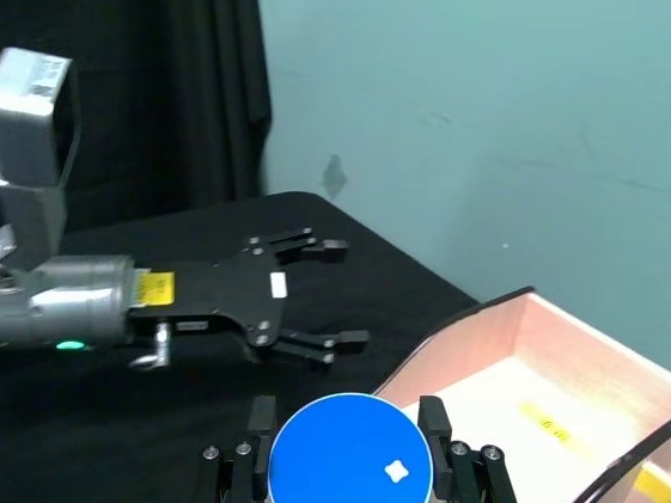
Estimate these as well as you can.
Q1. In this picture, how far from the camera is the point at (x=256, y=416)? Use mm.
A1. around 146 mm

Q2. In this picture, how far from the camera is the point at (x=262, y=2)? Use mm.
A2. around 833 mm

Q3. In this picture, how far from the camera is the point at (x=398, y=337)? Use mm.
A3. around 483 mm

Q4. In this picture, how far from the camera is the point at (x=107, y=92)? Use mm.
A4. around 786 mm

